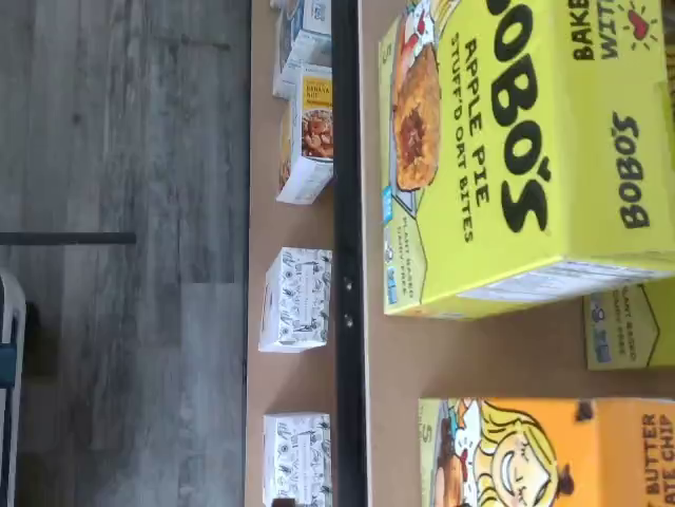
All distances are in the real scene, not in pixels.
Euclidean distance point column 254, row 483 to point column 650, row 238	83.3 centimetres
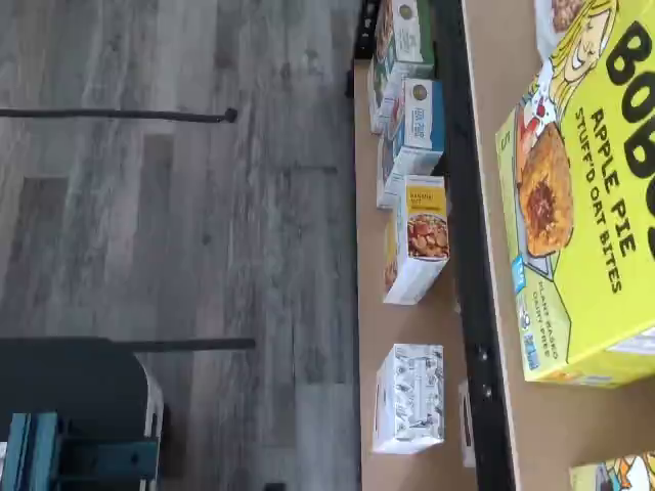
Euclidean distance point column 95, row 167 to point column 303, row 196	38.5 centimetres
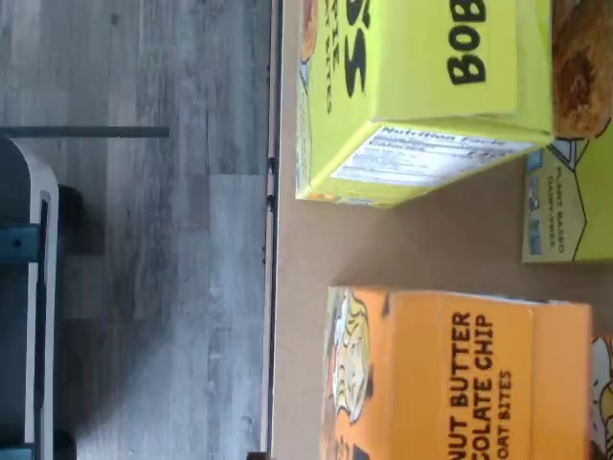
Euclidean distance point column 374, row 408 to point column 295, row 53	19.8 centimetres
